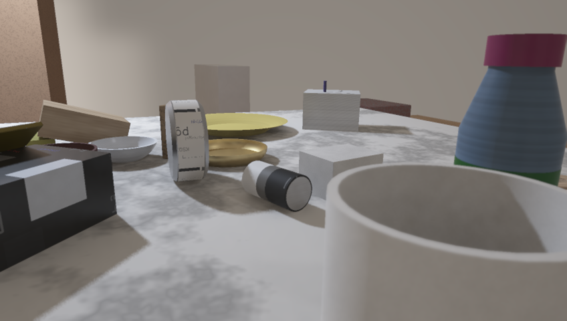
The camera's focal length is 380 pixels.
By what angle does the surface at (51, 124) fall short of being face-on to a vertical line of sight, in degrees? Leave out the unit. 90
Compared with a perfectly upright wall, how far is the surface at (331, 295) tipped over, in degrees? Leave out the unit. 0
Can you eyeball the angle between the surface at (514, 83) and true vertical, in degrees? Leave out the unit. 18
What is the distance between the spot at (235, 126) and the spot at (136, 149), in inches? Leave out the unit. 11.2
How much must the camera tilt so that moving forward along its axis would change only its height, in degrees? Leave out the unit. 75
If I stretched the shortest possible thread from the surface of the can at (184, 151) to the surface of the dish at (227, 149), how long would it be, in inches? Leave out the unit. 0.4
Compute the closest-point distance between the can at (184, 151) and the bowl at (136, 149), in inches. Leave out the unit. 1.9
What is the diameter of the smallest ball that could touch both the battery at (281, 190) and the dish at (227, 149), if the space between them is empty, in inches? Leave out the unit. 3.3
